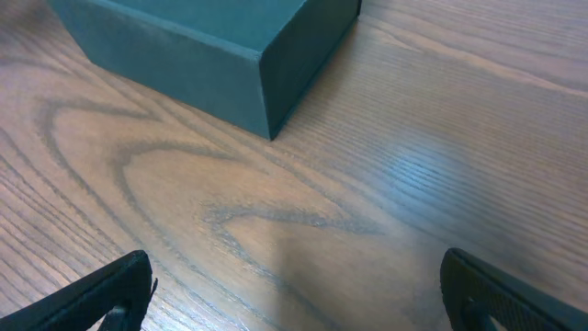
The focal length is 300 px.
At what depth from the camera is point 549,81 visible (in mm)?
255

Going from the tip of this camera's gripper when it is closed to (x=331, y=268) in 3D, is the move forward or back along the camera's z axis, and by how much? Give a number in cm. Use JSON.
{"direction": "forward", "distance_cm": 8.9}

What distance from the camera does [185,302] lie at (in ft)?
0.581

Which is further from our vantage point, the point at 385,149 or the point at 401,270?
the point at 385,149

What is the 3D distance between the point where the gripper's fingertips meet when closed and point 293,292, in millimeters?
93

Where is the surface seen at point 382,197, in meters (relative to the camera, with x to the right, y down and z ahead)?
(0.063, 0.023, 0.206)

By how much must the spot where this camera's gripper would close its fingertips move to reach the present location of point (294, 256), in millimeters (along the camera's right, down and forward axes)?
(2, 24, 94)

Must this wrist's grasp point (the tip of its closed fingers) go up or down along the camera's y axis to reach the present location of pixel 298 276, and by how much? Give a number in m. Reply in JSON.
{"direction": "down", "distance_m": 0.034}

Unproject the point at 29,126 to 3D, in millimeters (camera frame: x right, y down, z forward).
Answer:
(-224, -32, 252)

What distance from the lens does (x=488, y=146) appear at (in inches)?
8.81

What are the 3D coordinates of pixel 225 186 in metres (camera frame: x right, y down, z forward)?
(-0.048, 0.016, 0.216)

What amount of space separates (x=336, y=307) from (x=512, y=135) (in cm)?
18.7

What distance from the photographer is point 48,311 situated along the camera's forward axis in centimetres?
6.1

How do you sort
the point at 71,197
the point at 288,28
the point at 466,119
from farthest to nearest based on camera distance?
the point at 466,119
the point at 71,197
the point at 288,28

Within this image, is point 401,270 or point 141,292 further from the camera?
point 401,270

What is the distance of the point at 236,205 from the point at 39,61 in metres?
0.267

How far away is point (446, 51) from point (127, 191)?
0.984 ft

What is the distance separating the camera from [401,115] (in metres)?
0.242

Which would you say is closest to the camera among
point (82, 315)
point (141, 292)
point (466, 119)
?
point (82, 315)

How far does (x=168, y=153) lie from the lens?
23.3 centimetres

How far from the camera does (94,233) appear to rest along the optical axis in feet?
0.661

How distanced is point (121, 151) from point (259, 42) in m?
0.146

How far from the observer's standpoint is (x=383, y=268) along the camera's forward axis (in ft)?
0.600

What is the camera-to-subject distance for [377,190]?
0.209 metres

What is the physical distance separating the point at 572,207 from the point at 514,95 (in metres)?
0.101

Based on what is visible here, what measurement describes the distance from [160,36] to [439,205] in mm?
218

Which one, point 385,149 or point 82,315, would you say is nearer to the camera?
point 82,315
